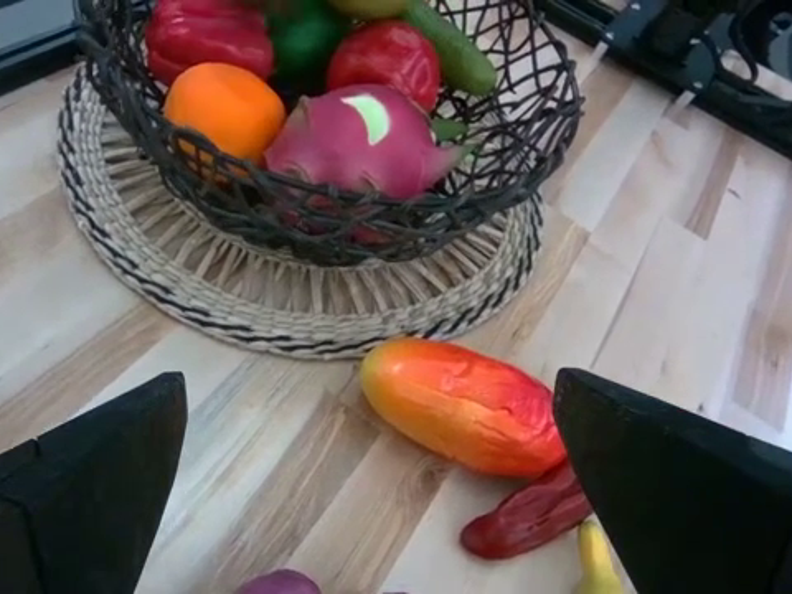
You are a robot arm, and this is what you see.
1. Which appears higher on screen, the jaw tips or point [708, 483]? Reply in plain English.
The jaw tips are higher in the image.
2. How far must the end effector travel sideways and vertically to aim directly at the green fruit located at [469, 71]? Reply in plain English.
Aiming the tool tip at the green fruit located at [469, 71] without moving forward requires 0.101 metres right and 0.083 metres up.
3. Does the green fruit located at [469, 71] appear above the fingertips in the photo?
Yes.
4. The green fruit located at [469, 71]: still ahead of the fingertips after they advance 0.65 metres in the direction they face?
No
